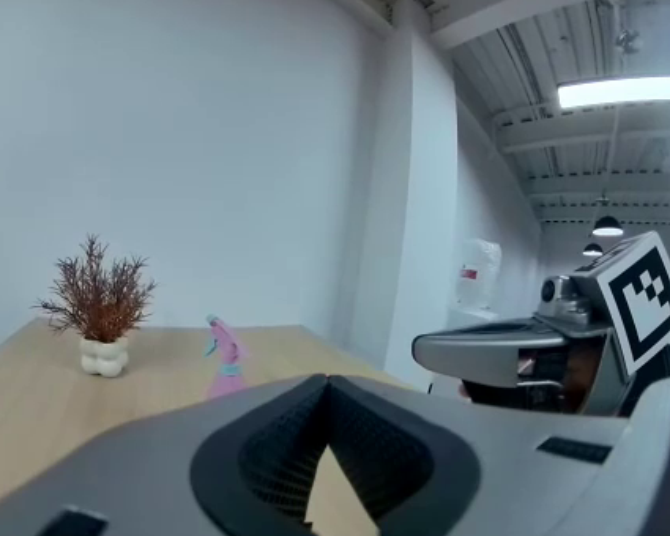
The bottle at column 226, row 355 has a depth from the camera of 0.389 m.
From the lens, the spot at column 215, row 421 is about 0.064 m away.
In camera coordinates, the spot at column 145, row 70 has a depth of 0.578 m.
